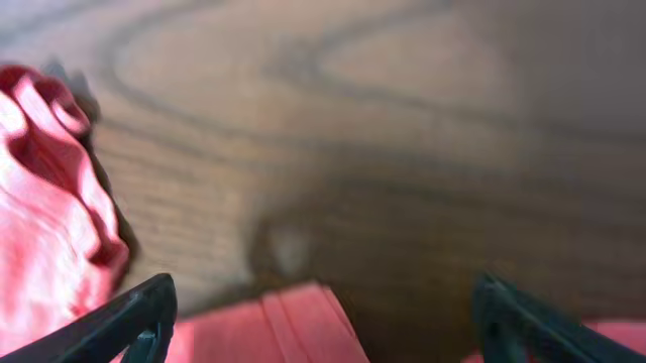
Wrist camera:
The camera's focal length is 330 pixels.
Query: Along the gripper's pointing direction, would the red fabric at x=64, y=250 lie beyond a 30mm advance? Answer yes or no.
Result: Yes
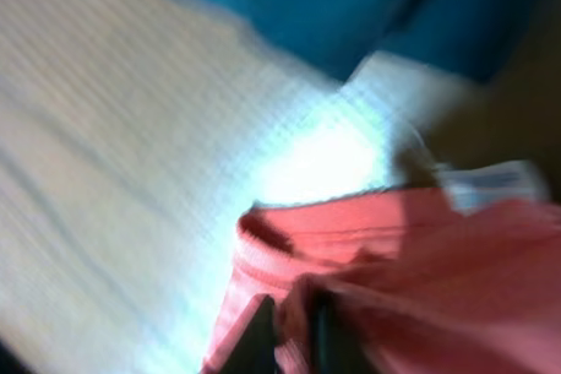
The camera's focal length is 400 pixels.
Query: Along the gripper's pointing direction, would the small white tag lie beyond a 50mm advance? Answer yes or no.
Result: No
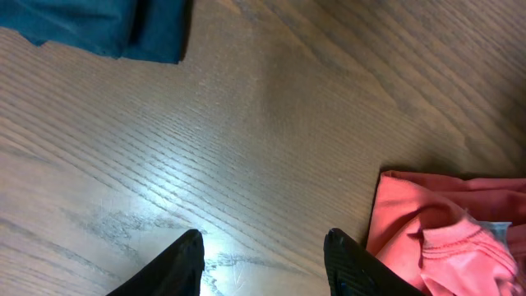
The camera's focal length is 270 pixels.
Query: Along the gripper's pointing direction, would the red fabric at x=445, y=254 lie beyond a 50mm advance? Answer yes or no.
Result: Yes
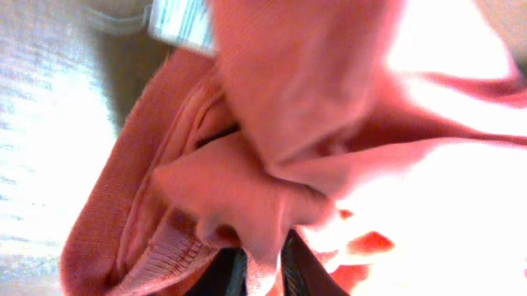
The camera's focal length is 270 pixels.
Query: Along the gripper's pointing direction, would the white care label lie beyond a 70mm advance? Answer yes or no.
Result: No
